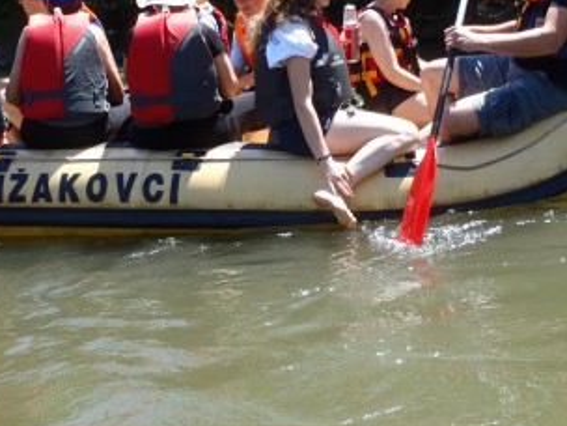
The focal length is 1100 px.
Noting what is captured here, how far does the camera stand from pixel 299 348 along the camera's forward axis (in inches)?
140

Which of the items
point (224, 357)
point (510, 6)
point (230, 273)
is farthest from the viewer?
point (510, 6)

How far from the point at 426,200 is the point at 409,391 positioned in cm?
181

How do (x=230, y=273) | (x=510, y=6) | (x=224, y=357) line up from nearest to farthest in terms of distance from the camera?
(x=224, y=357), (x=230, y=273), (x=510, y=6)

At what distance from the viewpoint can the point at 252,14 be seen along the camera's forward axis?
6.21 metres

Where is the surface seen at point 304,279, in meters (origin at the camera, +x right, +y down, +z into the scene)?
(0.09, 0.27, 4.39)

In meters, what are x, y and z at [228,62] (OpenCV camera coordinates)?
(-0.27, -0.75, 5.51)

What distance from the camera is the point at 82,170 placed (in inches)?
219

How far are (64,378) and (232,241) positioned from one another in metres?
1.80

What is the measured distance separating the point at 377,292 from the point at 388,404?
3.53 ft

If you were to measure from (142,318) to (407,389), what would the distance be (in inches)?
51.9

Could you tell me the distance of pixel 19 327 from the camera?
414 centimetres

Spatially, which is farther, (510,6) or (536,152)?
(510,6)

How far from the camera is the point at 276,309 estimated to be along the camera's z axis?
4.03 metres

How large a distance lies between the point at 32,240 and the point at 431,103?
215cm

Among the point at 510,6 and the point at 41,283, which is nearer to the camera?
the point at 41,283

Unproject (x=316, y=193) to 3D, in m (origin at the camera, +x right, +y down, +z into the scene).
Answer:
(0.15, -0.09, 5.14)

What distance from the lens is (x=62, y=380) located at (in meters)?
3.49

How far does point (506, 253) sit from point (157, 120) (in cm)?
198

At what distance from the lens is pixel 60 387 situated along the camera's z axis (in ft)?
11.3

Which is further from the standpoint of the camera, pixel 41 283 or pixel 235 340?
pixel 41 283

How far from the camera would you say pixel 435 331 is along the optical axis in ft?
11.7

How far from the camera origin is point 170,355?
364cm
